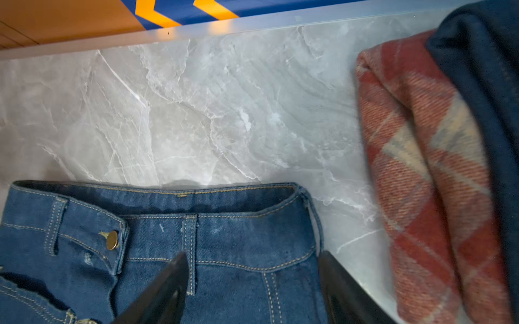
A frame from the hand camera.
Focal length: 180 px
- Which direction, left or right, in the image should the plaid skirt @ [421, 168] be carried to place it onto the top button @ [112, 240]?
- left
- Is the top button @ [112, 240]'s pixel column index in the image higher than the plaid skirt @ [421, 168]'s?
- no
